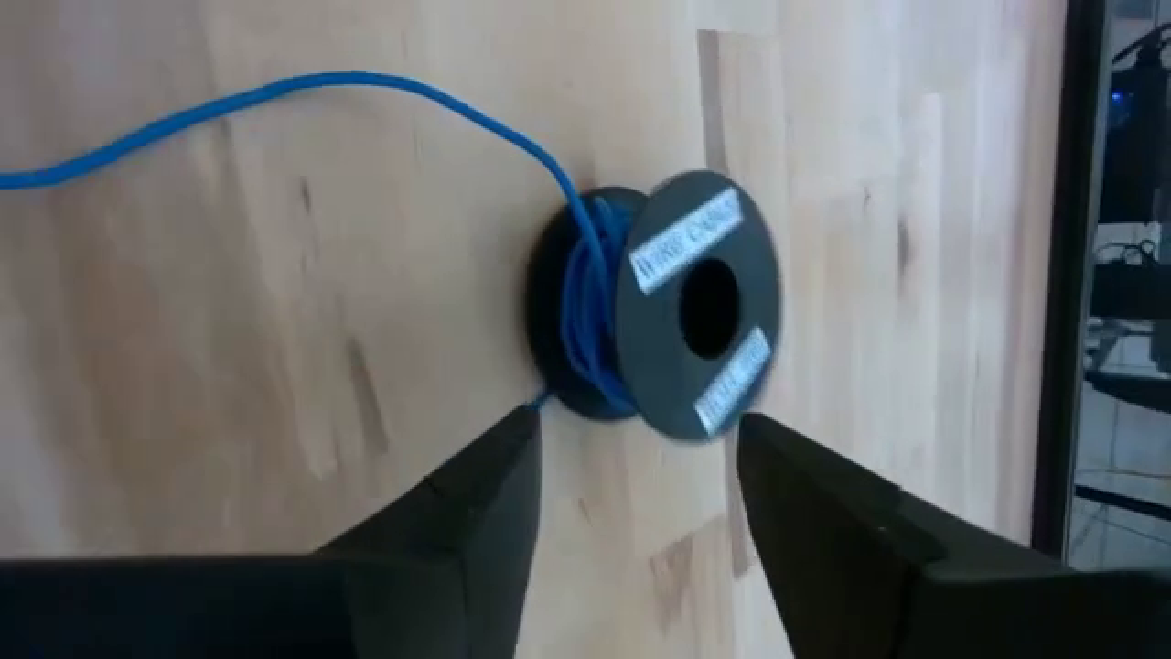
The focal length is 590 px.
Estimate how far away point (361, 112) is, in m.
0.125
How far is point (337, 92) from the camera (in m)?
0.122
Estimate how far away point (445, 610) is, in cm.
5.4
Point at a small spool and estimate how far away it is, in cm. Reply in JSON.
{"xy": [698, 295], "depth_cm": 15.3}
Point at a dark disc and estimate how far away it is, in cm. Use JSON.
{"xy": [571, 387], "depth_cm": 16.0}
